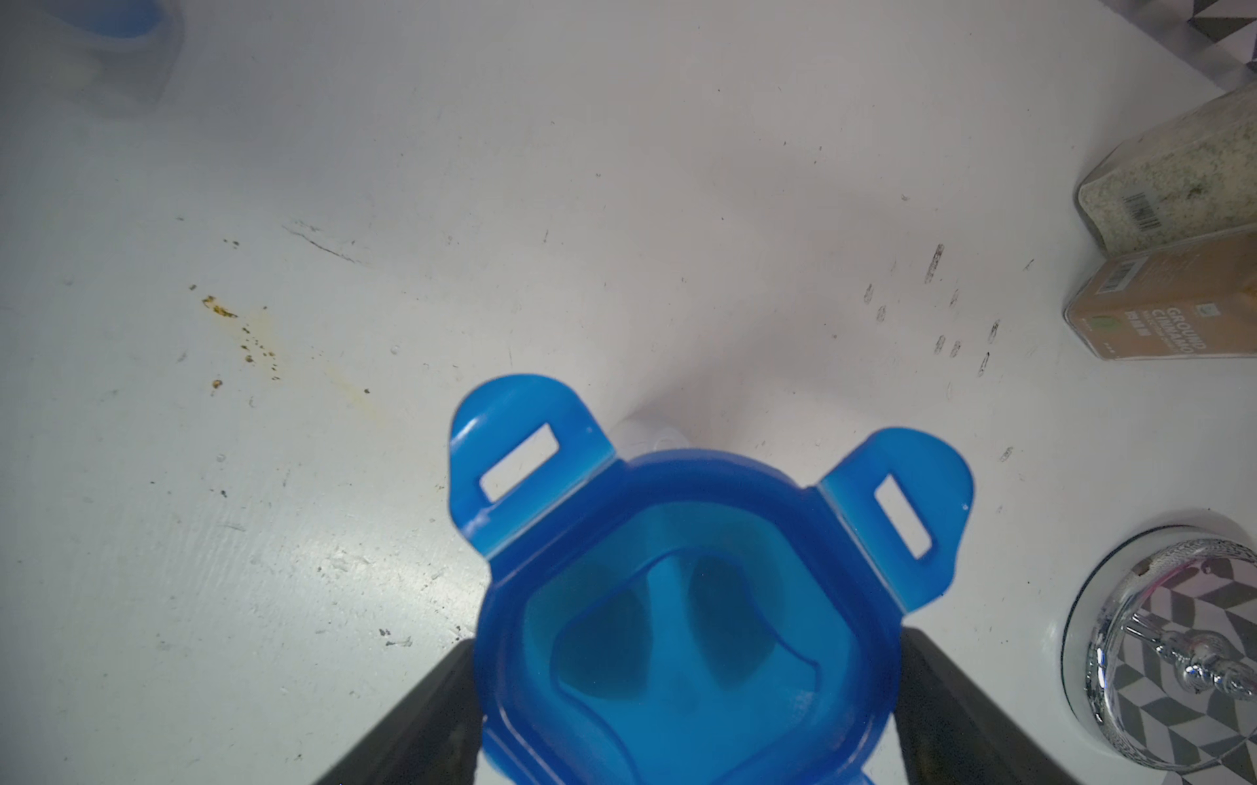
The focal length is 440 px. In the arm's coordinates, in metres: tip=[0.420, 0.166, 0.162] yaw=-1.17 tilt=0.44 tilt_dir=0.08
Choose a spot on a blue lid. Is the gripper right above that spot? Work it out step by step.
Blue lid: pixel (681, 611)
Going straight down, the gripper lands at: (666, 661)
Gap right in the picture ≈ 0.002 m
Gap up in the picture ≈ 0.013 m
Picture right, in the arm's axes = (cos(yaw), sin(yaw)) = (cos(-1.17), sin(-1.17)) = (0.390, -0.921)
Picture up, in the arm's axes = (-sin(yaw), cos(yaw)) = (0.921, 0.390)
Move = gap right × picture right + gap up × picture up = 0.002 × (0.390, -0.921) + 0.013 × (0.921, 0.390) = (0.013, 0.003) m
Goal = tip + move = (0.420, 0.166) + (0.013, 0.003) = (0.433, 0.169) m
Length of the move = √(0.013² + 0.003²) = 0.013 m
Lined up (within 0.02 m)? 0.013 < 0.02, so yes
